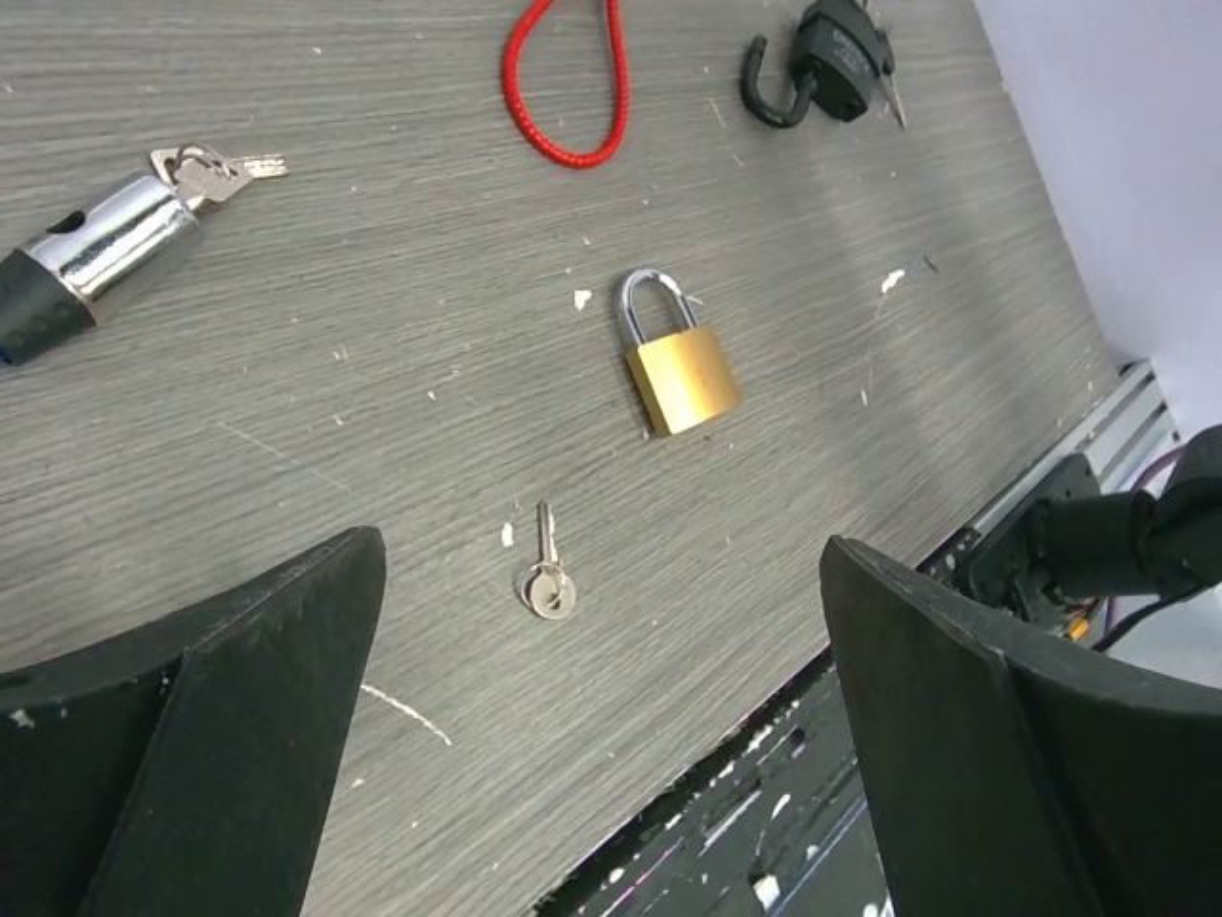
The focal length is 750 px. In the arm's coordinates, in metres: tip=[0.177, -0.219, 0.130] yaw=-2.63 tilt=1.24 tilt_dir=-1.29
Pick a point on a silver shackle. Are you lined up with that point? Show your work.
Silver shackle: at (642, 276)
Going straight down, the gripper lands at: (395, 598)
Error right in the picture ≈ 0.094 m
Error up in the picture ≈ 0.147 m
Picture right, in the arm's axes = (cos(yaw), sin(yaw)) = (cos(-2.63), sin(-2.63)) = (-0.872, -0.490)
Picture up, in the arm's axes = (-sin(yaw), cos(yaw)) = (0.490, -0.872)
Move = error right * picture right + error up * picture up = 0.094 * (-0.872, -0.490) + 0.147 * (0.490, -0.872) = (-0.010, -0.174) m
Goal = tip + move = (0.177, -0.219) + (-0.010, -0.174) = (0.167, -0.393) m
Distance to move = sqrt((-0.010)^2 + (-0.174)^2) = 0.174 m
Lined up (within 0.02 m)? 0.174 >= 0.02, so no
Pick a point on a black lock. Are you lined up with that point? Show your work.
Black lock: at (842, 52)
Going straight down, the gripper lands at: (395, 598)
Error right in the picture ≈ 0.217 m
Error up in the picture ≈ 0.322 m
Picture right, in the arm's axes = (cos(yaw), sin(yaw)) = (cos(-2.63), sin(-2.63)) = (-0.872, -0.490)
Picture up, in the arm's axes = (-sin(yaw), cos(yaw)) = (0.490, -0.872)
Move = error right * picture right + error up * picture up = 0.217 * (-0.872, -0.490) + 0.322 * (0.490, -0.872) = (-0.031, -0.387) m
Goal = tip + move = (0.177, -0.219) + (-0.031, -0.387) = (0.146, -0.606) m
Distance to move = sqrt((-0.031)^2 + (-0.387)^2) = 0.388 m
Lined up (within 0.02 m)? 0.388 >= 0.02, so no
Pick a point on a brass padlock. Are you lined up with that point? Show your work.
Brass padlock: at (680, 371)
Going straight down, the gripper lands at: (395, 598)
Error right in the picture ≈ 0.106 m
Error up in the picture ≈ 0.100 m
Picture right, in the arm's axes = (cos(yaw), sin(yaw)) = (cos(-2.63), sin(-2.63)) = (-0.872, -0.490)
Picture up, in the arm's axes = (-sin(yaw), cos(yaw)) = (0.490, -0.872)
Move = error right * picture right + error up * picture up = 0.106 * (-0.872, -0.490) + 0.100 * (0.490, -0.872) = (-0.043, -0.139) m
Goal = tip + move = (0.177, -0.219) + (-0.043, -0.139) = (0.134, -0.358) m
Distance to move = sqrt((-0.043)^2 + (-0.139)^2) = 0.145 m
Lined up (within 0.02 m)? 0.145 >= 0.02, so no
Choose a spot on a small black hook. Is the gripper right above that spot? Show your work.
Small black hook: at (778, 119)
Going straight down, the gripper lands at: (395, 598)
Error right in the picture ≈ 0.179 m
Error up in the picture ≈ 0.269 m
Picture right, in the arm's axes = (cos(yaw), sin(yaw)) = (cos(-2.63), sin(-2.63)) = (-0.872, -0.490)
Picture up, in the arm's axes = (-sin(yaw), cos(yaw)) = (0.490, -0.872)
Move = error right * picture right + error up * picture up = 0.179 * (-0.872, -0.490) + 0.269 * (0.490, -0.872) = (-0.024, -0.322) m
Goal = tip + move = (0.177, -0.219) + (-0.024, -0.322) = (0.153, -0.541) m
Distance to move = sqrt((-0.024)^2 + (-0.322)^2) = 0.323 m
Lined up (within 0.02 m)? 0.323 >= 0.02, so no
